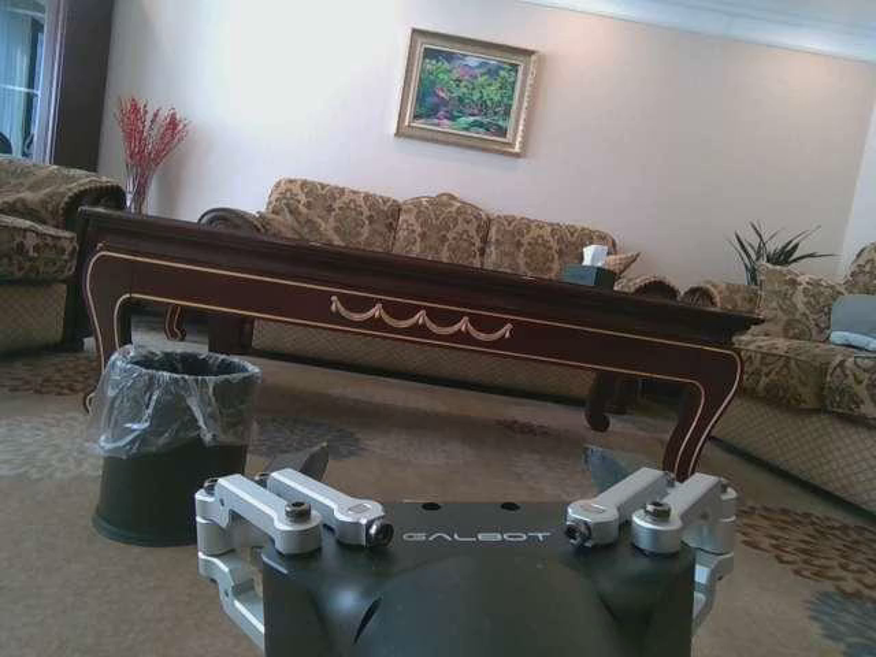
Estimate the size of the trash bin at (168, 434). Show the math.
Actual size ≈ 33.0 cm
Edge pixels: (151, 545), (182, 352)
Size in pixels = sqrt((182 - 151)^2 + (545 - 352)^2) = 195 px
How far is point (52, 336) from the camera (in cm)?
183.9
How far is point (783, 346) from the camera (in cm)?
175.5
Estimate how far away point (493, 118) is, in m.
3.327
